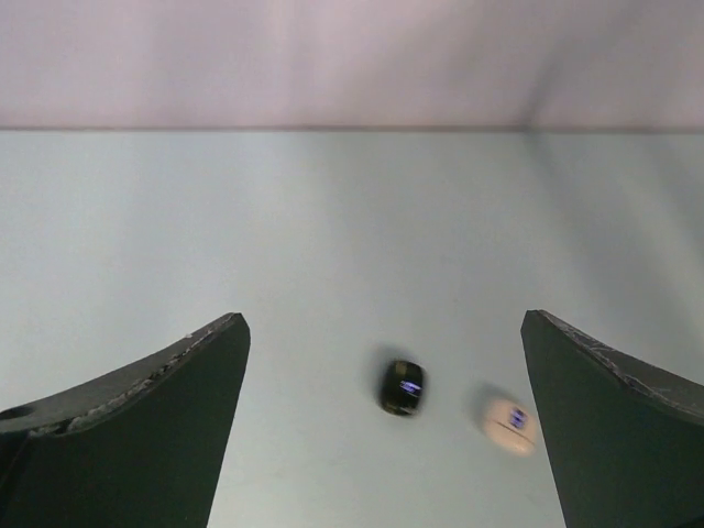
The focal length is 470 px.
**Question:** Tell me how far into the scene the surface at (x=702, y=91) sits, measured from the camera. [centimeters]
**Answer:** Depth: 65.6 cm.

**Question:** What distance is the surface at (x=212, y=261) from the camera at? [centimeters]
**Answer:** 50.8 cm.

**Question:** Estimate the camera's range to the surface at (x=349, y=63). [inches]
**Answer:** Somewhere near 21.2 in.

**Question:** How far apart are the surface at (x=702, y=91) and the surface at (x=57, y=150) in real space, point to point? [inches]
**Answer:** About 33.8 in.

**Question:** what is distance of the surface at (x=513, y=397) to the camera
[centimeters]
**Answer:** Close to 47.9 cm.

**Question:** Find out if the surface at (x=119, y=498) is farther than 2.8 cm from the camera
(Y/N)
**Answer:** Y

